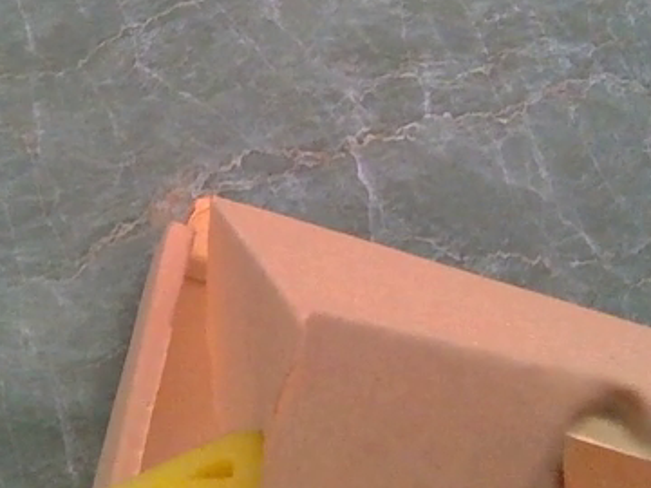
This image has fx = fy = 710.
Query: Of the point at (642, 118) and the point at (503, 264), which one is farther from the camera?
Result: The point at (642, 118)
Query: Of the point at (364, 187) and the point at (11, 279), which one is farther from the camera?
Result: The point at (364, 187)
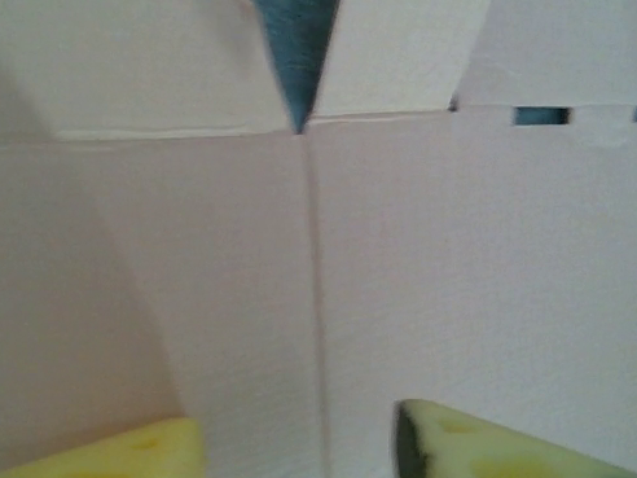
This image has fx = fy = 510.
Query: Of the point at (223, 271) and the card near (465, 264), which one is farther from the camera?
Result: The card near (465, 264)
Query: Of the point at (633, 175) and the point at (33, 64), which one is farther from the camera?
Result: The point at (633, 175)
